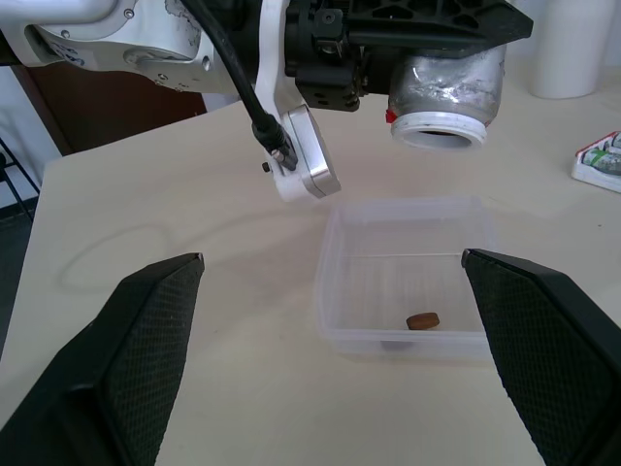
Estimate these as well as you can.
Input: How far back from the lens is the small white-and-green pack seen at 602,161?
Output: Approx. 327 mm.
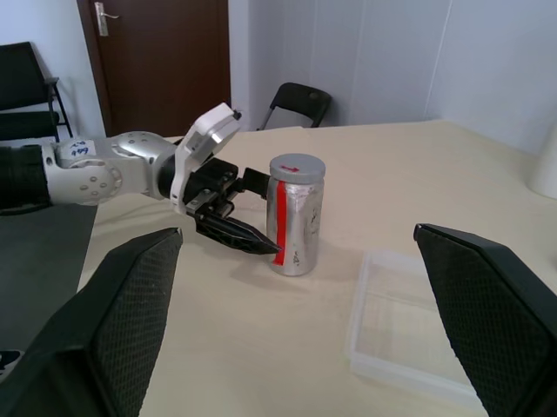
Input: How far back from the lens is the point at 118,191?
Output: Approx. 326 mm.
